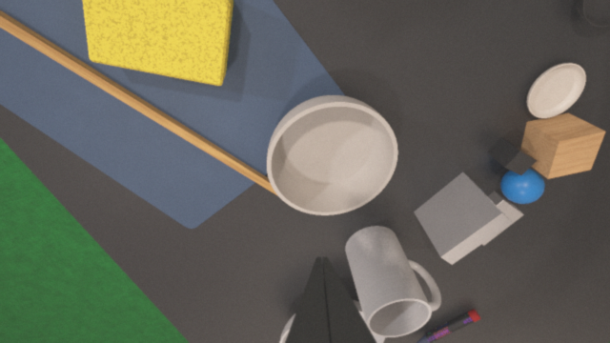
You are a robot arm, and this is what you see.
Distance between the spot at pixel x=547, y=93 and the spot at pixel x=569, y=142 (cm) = 5.6
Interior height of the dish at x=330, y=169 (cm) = 3.8
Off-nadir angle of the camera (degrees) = 34
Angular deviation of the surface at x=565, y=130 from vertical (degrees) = 0
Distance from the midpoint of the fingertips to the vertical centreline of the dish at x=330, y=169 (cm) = 4.6
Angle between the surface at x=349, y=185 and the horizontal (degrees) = 68
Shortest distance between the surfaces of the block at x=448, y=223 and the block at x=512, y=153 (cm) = 3.4
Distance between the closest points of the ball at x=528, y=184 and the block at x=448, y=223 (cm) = 2.6
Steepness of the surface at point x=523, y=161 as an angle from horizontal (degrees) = 1
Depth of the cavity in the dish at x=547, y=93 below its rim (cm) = 0.7
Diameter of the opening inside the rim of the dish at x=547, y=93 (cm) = 5.5
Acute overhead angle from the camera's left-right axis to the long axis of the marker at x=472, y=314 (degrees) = 40
